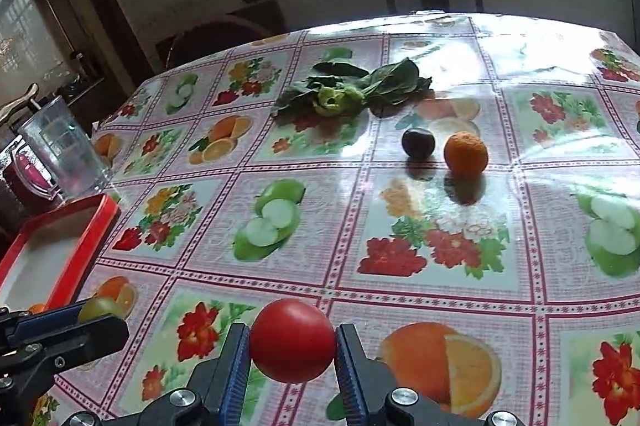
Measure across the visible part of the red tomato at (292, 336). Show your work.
True span ≈ 3.1 cm
Endpoints: (292, 299), (292, 383)
Span in pixels = 383 - 299 = 84 px
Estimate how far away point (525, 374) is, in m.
0.128
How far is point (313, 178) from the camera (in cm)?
28.0
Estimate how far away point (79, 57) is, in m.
1.261
